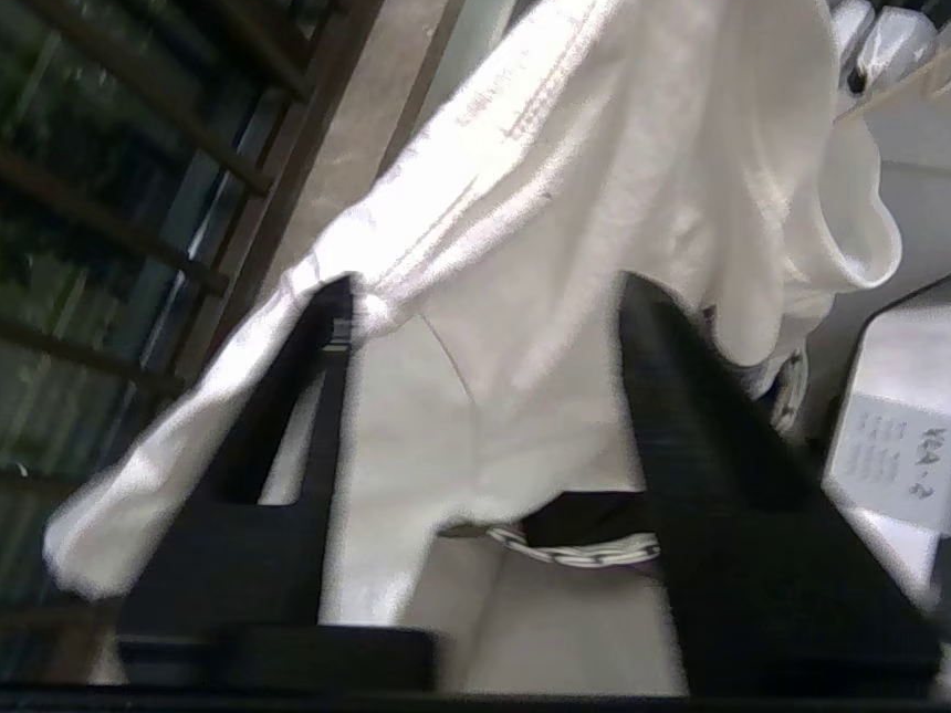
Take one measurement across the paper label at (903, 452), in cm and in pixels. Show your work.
Actual size ~ 9.5 cm
Opposite edges: (886, 514), (916, 408)
Apparent size = sqrt((916 - 886)**2 + (514 - 408)**2) = 110 px
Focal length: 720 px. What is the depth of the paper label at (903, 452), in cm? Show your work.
Distance = focal length * actual size / apparent size = 720 * 9.5 / 110 = 62.2 cm
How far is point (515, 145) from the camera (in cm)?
13.8
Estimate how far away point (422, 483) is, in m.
0.248
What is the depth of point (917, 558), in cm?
59.5
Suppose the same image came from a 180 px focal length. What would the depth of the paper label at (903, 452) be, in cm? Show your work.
Distance = focal length * actual size / apparent size = 180 * 9.5 / 110 = 15.5 cm
